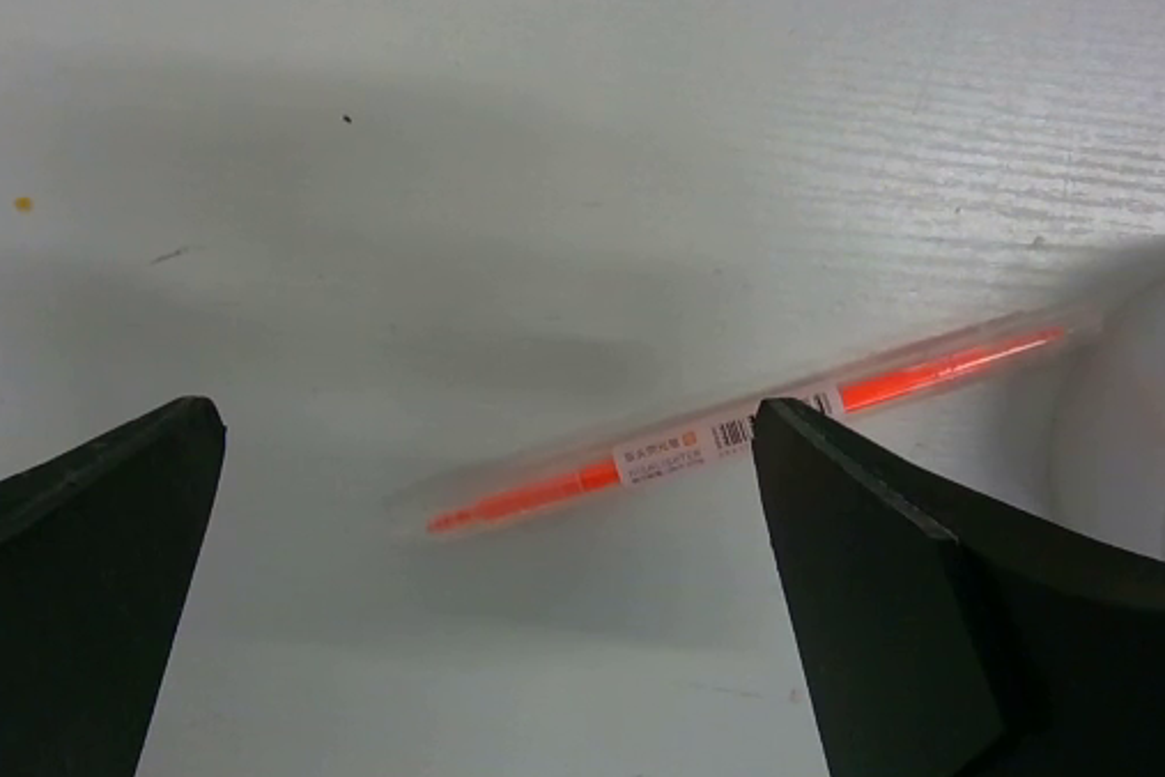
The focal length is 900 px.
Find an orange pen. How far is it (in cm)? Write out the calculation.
Location: (692, 440)
Edges: (414, 525), (1098, 318)
Size in the image = sqrt((1098 - 414)^2 + (525 - 318)^2) = 715 px
Physical size: about 15.1 cm
Depth = focal length * physical size / size in the image = 900 * 15.1 / 715 = 19.0 cm
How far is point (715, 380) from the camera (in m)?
0.192
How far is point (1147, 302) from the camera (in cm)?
17.6
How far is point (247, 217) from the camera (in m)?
0.204
